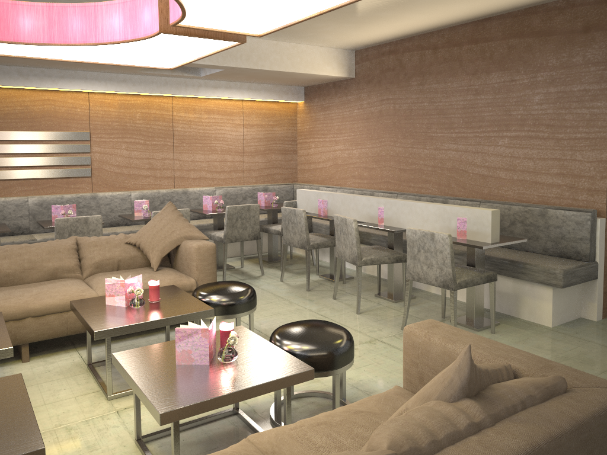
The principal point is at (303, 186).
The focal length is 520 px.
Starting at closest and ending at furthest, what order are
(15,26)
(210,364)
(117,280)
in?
(210,364) < (15,26) < (117,280)

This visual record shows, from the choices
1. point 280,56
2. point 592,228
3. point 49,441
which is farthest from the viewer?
point 280,56

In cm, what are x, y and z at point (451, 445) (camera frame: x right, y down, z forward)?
(35, 61, 124)

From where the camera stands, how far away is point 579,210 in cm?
398

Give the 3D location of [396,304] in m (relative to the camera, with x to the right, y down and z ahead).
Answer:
(0.79, 1.01, 4.44)

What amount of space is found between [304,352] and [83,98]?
457cm

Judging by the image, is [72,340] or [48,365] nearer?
[48,365]

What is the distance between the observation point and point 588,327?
12.6 feet

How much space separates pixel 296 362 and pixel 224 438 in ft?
1.80

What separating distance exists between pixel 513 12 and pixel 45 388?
4493 millimetres

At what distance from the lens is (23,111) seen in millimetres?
5517

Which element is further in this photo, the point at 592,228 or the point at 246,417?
the point at 592,228

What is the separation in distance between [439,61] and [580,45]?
1420 millimetres

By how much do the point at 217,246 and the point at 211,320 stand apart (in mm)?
2249

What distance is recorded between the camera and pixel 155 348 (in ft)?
7.95

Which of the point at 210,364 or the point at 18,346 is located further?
the point at 18,346

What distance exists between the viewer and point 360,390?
2873 millimetres

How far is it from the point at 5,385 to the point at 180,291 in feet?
4.54

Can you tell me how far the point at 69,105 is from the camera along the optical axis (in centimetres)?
576

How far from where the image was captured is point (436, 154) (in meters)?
5.33

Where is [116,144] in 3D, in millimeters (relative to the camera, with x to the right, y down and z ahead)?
(-2164, -486, 6064)

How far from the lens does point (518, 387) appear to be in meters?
1.46

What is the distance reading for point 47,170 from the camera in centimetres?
566
